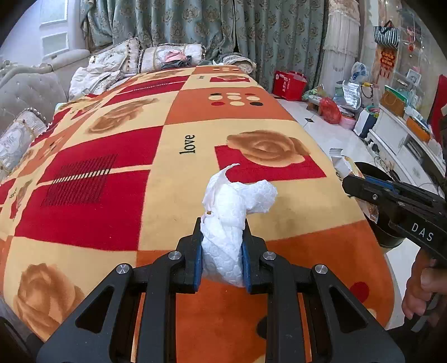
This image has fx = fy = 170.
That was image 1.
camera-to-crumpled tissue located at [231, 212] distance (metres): 0.10
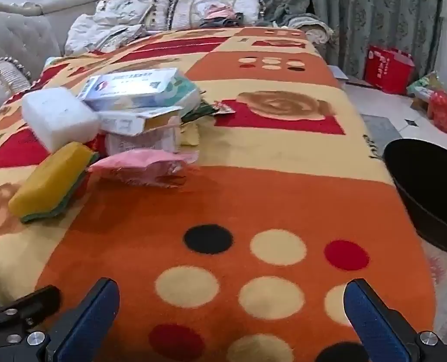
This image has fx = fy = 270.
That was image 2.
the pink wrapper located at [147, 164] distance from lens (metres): 0.20
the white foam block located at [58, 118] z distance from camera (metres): 0.21
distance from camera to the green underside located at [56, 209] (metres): 0.18
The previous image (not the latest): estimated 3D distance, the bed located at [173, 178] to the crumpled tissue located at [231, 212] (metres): 0.15
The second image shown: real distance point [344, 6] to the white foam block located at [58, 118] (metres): 2.30
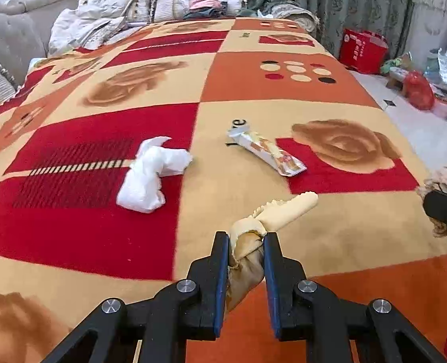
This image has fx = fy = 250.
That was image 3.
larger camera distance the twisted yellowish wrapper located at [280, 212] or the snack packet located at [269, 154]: snack packet
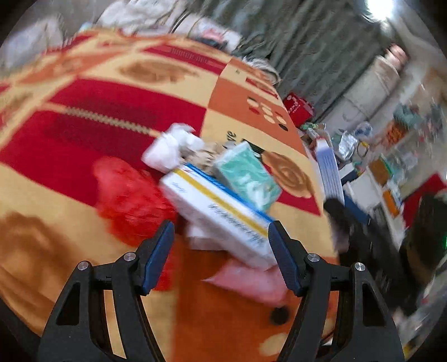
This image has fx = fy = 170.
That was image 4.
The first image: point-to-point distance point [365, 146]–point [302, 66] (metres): 1.35
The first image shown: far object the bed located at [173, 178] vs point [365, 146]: point [365, 146]
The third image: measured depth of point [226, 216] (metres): 0.21
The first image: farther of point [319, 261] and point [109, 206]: point [109, 206]
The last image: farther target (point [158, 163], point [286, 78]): point [286, 78]
